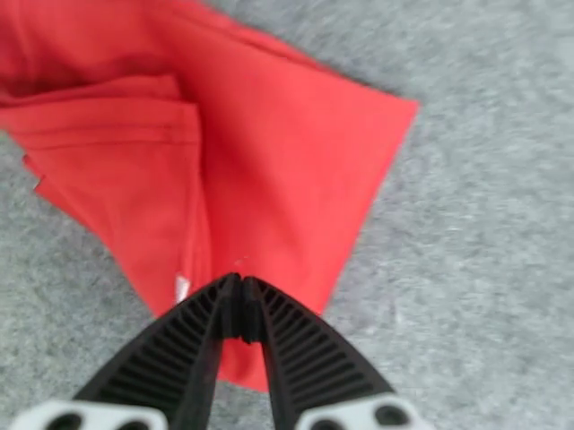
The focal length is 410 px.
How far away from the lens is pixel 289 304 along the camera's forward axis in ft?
0.37

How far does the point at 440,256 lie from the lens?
0.671 feet

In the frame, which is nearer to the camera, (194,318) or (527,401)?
(194,318)

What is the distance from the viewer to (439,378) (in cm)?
20.5

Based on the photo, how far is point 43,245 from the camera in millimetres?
229

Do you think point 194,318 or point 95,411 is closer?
point 95,411

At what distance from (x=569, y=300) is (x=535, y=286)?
0.058 feet

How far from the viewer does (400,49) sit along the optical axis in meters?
0.22

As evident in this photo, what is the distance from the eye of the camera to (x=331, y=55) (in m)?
0.22

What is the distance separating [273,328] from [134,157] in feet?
0.40

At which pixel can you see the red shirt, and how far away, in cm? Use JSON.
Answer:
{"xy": [270, 169], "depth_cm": 19.2}

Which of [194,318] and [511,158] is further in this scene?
[511,158]

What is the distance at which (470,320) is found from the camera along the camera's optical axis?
0.20m

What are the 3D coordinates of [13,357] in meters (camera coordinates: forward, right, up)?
(0.227, -0.149, -0.081)

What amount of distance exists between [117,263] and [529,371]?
0.22 meters

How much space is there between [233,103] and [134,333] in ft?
0.44

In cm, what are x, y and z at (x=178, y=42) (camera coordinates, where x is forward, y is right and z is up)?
(20.0, -5.0, 8.3)

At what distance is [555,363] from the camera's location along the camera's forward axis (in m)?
0.20
